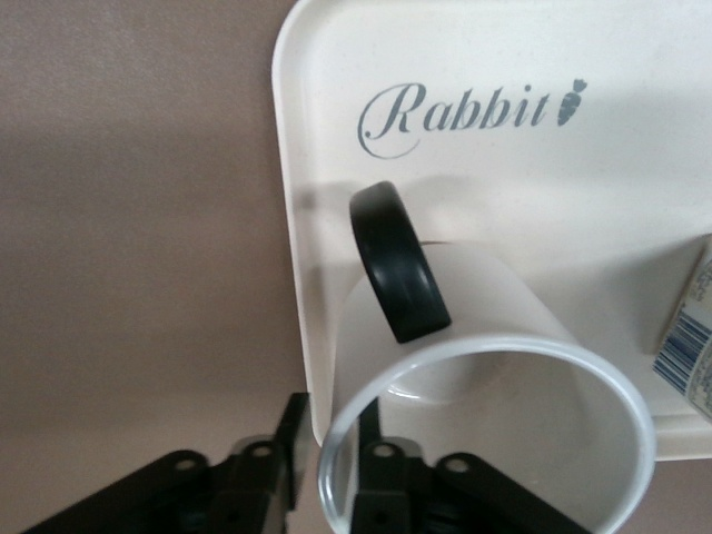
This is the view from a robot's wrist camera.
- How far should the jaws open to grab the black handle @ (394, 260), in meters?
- Around 0.015 meters.
